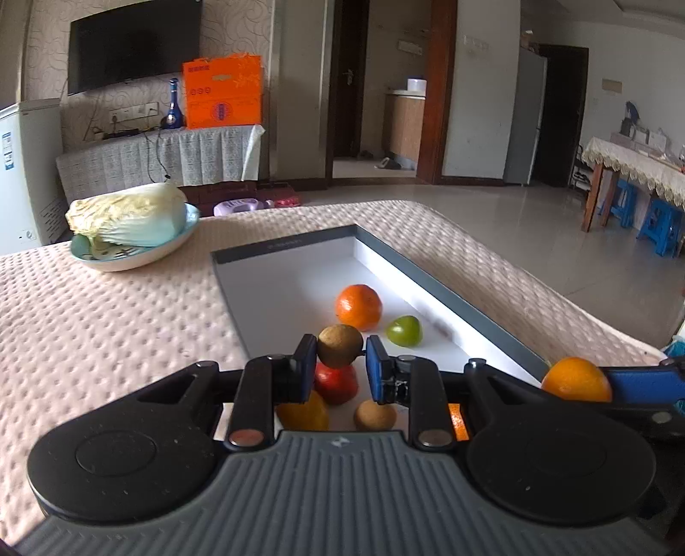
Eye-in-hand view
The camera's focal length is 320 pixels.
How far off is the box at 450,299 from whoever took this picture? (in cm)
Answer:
Approx. 26 cm.
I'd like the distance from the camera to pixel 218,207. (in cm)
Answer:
Approx. 158 cm.
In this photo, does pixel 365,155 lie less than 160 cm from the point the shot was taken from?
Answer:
Nope.
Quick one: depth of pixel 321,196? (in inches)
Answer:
Approx. 85 in.
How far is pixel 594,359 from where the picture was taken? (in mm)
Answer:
Approx. 228 mm.
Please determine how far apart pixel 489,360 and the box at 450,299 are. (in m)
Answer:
Approx. 0.06 m.
